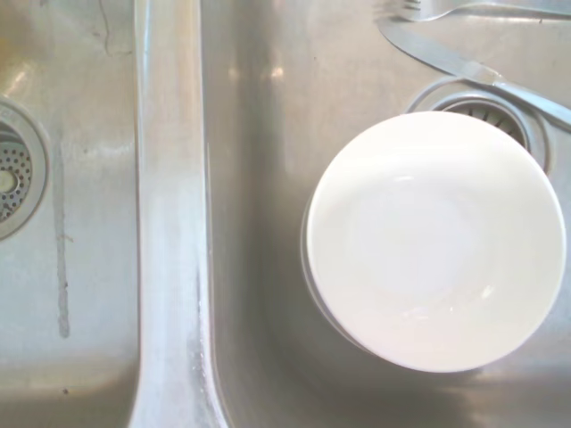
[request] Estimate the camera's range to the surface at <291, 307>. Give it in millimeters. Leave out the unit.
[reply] 406
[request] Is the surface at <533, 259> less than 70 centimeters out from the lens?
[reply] Yes
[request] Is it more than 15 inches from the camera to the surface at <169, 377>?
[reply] No
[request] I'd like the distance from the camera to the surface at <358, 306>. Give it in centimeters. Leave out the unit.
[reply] 31.8
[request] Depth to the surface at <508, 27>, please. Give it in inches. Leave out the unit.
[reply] 16.5
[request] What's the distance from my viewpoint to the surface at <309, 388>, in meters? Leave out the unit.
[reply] 0.386
